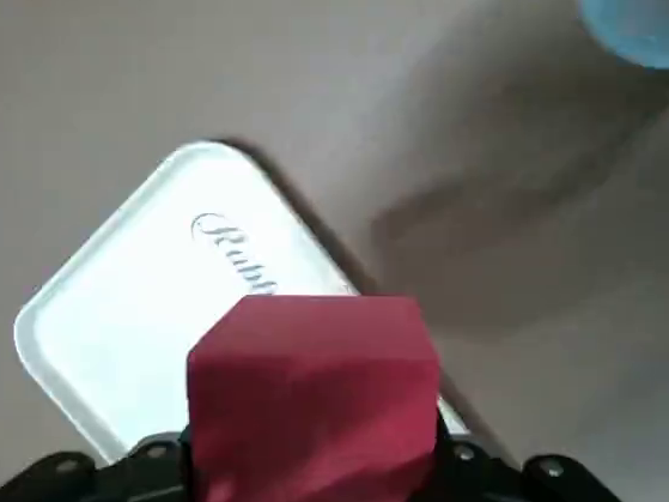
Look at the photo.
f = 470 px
Depth estimate for the squared block seen at column 312, row 415, please.
Answer:
0.105m
Find the distance between the point at column 613, row 102 and the camera.
Answer:
0.185m
For the point at column 402, row 245 and the point at column 280, row 488, which is farther from the camera?
Answer:
the point at column 402, row 245
